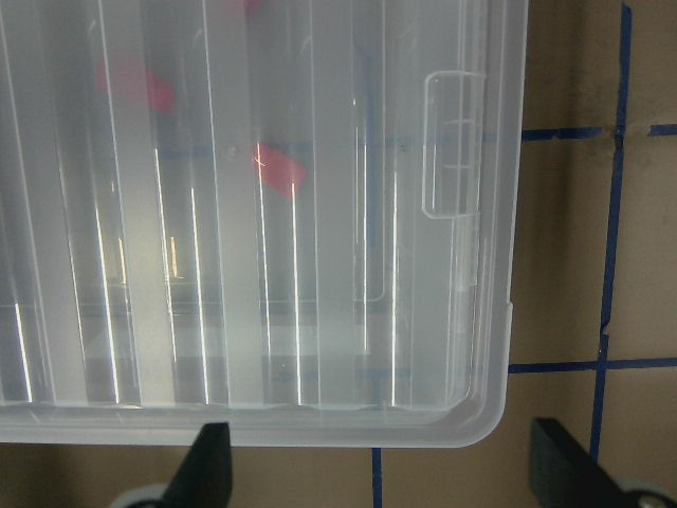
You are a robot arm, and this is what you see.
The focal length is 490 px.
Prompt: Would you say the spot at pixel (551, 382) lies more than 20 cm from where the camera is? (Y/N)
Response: Y.

